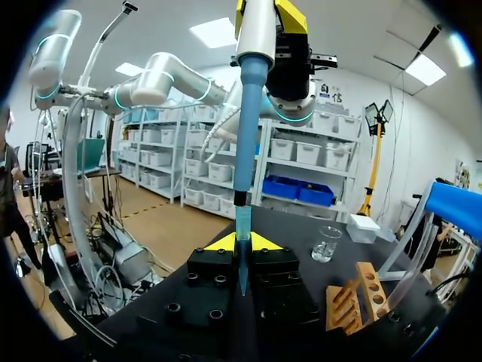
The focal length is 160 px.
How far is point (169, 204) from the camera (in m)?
2.349
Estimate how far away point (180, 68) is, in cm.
42.6
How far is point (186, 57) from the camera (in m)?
2.254
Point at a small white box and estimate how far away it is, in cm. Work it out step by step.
Position in the image: (282, 147)
Edge pixels: (279, 159), (283, 139)
Apparent span = sqrt((283 - 279)**2 + (159 - 139)**2) = 20 px
Real span ~ 23.4 cm
Distance = focal length * real span / apparent span = 160 * 23.4 / 20 = 187.2 cm
